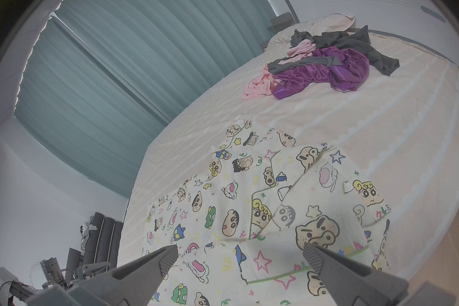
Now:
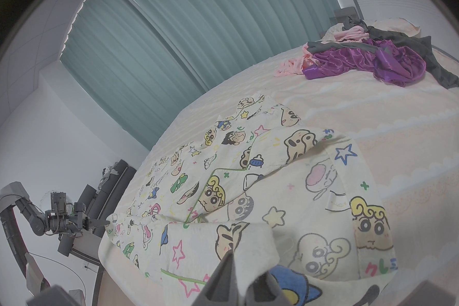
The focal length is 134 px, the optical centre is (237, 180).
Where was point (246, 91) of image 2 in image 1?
[221, 117]
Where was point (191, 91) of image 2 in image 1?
[150, 125]
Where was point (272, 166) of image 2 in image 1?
[295, 177]
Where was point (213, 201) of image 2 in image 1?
[263, 219]
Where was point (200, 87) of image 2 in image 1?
[160, 119]
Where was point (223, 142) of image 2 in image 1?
[235, 170]
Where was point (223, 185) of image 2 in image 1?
[265, 203]
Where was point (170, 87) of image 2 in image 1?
[129, 125]
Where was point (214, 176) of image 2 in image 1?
[256, 199]
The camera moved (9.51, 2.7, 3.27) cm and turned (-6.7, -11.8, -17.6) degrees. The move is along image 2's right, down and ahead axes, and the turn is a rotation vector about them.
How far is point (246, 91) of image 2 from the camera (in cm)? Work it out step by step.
Same point in image 1: (221, 117)
Lens distortion: too large to triangulate
Depth by eye: about 44.2 cm
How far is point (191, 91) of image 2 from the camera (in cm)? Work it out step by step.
Same point in image 1: (150, 125)
Lens distortion: too large to triangulate
Depth by eye: about 141.1 cm
